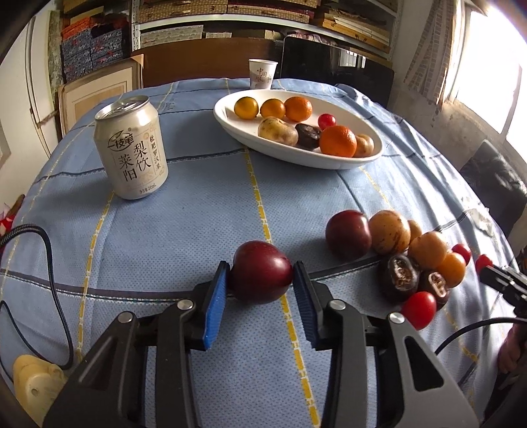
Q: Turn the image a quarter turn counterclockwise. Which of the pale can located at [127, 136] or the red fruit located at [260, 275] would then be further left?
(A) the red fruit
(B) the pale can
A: (B)
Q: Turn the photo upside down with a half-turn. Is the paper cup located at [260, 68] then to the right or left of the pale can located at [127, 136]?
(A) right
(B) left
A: (B)
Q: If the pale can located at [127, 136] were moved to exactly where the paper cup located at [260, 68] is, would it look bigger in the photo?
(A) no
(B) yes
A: (A)
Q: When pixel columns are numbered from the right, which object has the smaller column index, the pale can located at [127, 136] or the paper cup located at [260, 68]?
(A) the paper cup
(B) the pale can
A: (A)
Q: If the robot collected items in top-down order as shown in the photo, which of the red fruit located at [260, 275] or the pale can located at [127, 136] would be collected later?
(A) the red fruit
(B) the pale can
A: (A)
